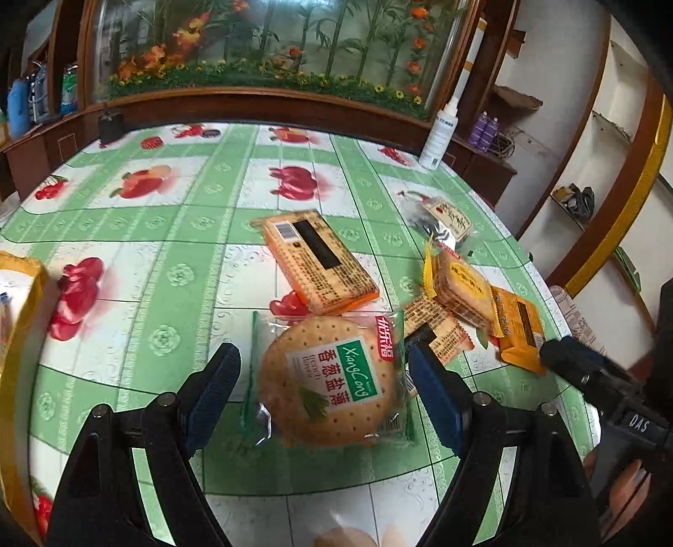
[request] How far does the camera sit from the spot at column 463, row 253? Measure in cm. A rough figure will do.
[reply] That's 28 cm.
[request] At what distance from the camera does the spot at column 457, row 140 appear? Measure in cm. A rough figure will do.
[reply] Depth: 106 cm.
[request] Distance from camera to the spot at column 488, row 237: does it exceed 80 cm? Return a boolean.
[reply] false
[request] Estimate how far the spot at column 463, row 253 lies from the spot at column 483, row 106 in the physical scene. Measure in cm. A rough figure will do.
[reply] I'd say 132 cm.
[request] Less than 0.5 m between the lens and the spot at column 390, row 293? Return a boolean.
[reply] true
